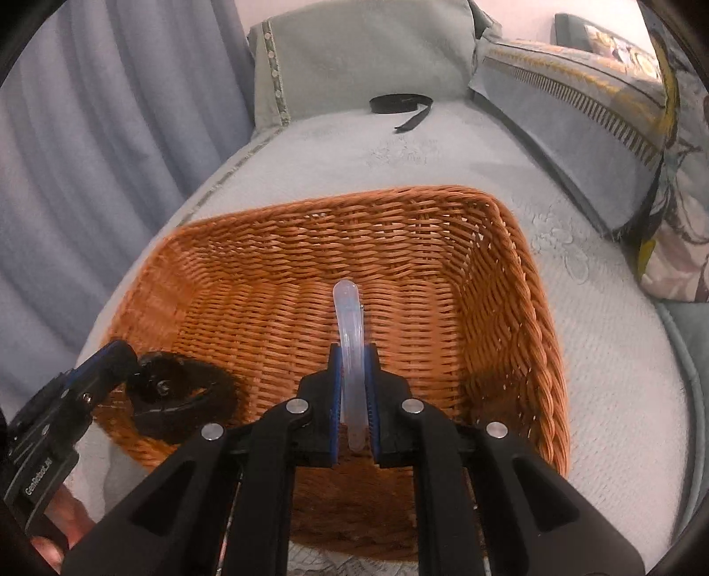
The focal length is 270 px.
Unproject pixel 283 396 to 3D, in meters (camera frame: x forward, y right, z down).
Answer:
(0.150, -0.042, 0.065)

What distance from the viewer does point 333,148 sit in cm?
46.3

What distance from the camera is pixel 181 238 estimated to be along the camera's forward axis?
0.711ft

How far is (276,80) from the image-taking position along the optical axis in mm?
713

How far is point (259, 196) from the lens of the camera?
38.3cm

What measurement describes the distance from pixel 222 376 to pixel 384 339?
3.98 inches

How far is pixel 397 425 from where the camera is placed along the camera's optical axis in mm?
73

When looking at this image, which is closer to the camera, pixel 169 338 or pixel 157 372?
pixel 157 372

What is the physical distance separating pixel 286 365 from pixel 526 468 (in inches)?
5.64

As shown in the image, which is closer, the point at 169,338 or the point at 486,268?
the point at 486,268

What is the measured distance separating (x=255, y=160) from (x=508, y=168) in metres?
0.513

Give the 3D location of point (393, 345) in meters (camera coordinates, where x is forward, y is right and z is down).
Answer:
(0.159, 0.024, 0.035)

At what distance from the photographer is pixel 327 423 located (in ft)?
0.234

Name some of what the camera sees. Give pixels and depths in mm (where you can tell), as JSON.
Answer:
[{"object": "translucent hair clip", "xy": [350, 323], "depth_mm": 125}, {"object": "pale blue bedspread", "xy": [620, 376]}, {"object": "black watch", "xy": [177, 399]}, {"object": "wicker basket", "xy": [501, 274], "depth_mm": 128}, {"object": "black strap", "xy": [400, 106], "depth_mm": 633}]

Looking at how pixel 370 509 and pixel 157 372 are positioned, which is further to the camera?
pixel 157 372

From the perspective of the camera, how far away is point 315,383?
89 millimetres

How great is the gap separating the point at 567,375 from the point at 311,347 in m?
0.175

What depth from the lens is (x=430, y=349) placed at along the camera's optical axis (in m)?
0.155
